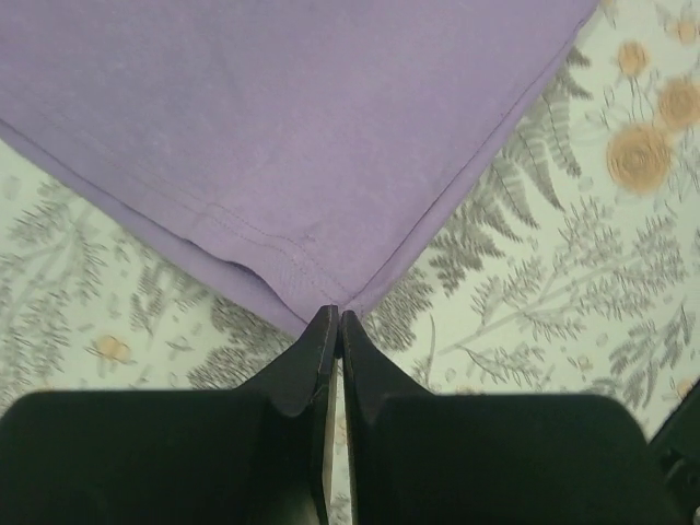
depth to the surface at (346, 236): 218 millimeters
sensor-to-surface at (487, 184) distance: 236 millimeters
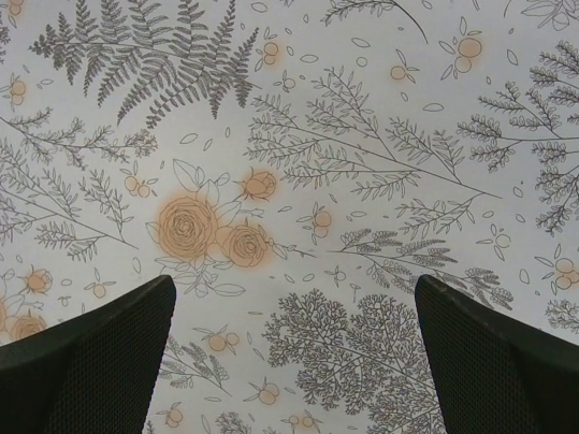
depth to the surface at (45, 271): 294 millimeters
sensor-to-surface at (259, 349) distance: 269 millimeters
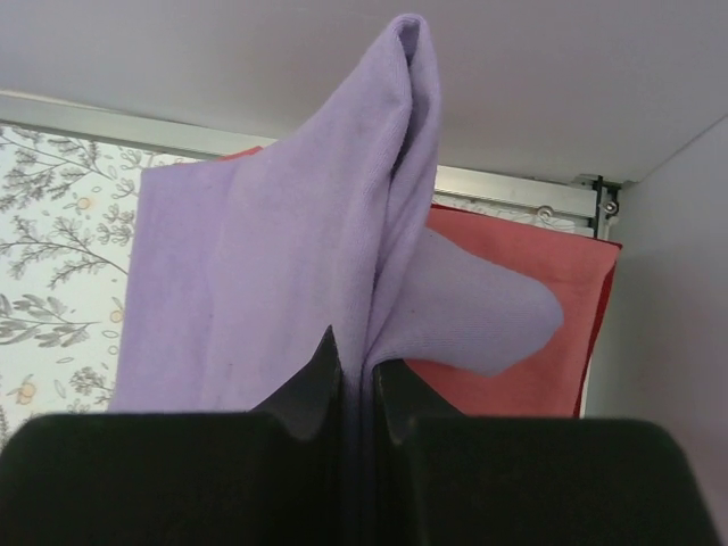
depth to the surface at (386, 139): 116 millimeters
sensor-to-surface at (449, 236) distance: 242 millimeters
